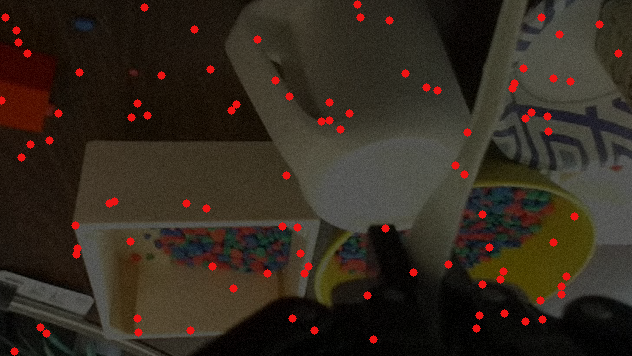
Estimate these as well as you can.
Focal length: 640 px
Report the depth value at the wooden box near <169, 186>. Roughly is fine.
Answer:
36 cm
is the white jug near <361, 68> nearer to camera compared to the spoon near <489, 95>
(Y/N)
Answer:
N
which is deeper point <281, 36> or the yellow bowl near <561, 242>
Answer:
The yellow bowl near <561, 242>
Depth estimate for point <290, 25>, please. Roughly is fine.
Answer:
30 cm
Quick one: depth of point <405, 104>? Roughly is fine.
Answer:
26 cm
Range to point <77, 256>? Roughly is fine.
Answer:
48 cm
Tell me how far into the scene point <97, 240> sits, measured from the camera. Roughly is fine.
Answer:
37 cm
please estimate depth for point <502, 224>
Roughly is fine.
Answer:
46 cm
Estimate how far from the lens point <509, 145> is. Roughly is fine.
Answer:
37 cm
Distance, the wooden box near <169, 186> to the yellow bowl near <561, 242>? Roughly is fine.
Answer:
27 cm
